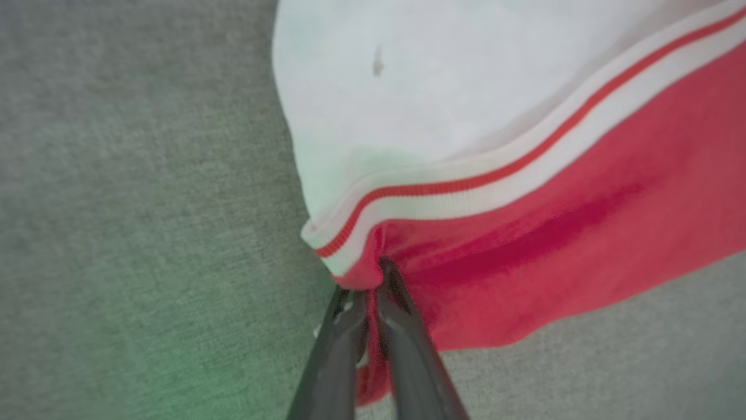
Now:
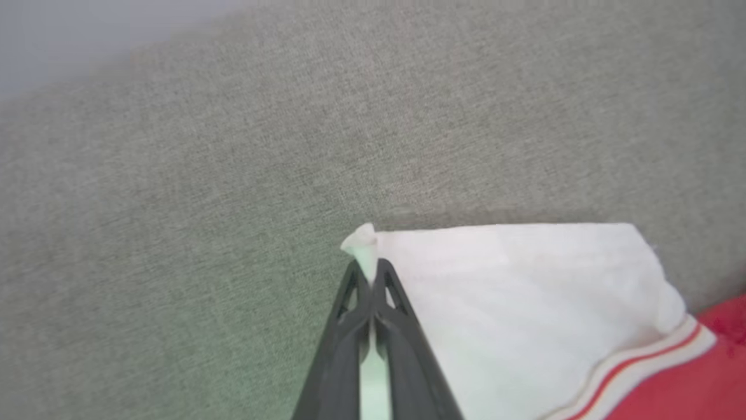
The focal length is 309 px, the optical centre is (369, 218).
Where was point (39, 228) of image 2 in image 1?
out of view
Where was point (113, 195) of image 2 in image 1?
out of view
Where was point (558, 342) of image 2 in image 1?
out of view
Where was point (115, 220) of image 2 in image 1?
out of view
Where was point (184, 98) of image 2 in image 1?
out of view
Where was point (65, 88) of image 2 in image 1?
out of view
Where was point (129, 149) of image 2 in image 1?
out of view
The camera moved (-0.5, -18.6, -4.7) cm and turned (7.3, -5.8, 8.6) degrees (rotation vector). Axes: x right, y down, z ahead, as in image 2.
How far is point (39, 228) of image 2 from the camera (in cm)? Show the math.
Same point in image 1: out of view, so can't triangulate
Depth by eye ~ 13.5 cm
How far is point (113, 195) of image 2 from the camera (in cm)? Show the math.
Same point in image 1: out of view, so can't triangulate
Depth by eye ~ 13.8 cm
